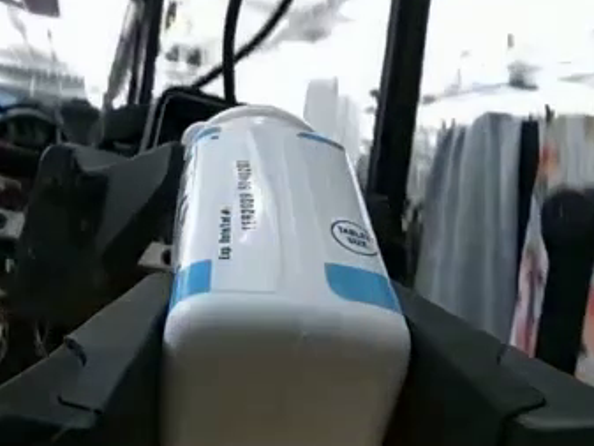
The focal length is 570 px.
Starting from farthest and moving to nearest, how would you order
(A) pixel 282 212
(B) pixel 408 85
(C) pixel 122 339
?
(B) pixel 408 85
(A) pixel 282 212
(C) pixel 122 339

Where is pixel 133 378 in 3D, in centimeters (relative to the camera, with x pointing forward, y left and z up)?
(7.1, 2.1, -2.0)

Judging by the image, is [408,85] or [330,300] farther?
[408,85]

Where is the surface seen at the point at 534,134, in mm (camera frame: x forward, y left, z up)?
(2796, -1091, 414)

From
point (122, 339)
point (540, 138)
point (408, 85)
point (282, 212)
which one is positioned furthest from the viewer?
point (540, 138)

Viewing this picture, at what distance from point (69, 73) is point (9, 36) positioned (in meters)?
0.593

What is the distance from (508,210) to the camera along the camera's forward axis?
2.795 m

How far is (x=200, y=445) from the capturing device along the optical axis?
0.084m

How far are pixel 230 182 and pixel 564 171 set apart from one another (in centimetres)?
275.8

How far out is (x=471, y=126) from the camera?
117.54 inches

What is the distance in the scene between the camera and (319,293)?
8.1 cm

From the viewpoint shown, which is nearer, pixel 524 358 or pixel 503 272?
pixel 524 358

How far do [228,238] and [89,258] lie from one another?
0.118 meters

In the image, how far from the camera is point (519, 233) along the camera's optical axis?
2.790 metres

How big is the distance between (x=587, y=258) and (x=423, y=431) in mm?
615

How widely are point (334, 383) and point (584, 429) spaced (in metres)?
0.033

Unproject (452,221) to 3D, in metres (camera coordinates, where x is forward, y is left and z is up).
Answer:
(3.010, -0.768, 0.012)

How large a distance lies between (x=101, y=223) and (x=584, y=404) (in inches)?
6.33

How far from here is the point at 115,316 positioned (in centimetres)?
8.1

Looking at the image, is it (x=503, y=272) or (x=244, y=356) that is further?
(x=503, y=272)

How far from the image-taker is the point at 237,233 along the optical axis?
0.089 m

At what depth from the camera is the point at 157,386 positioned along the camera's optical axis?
0.279 feet

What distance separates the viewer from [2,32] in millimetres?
4626
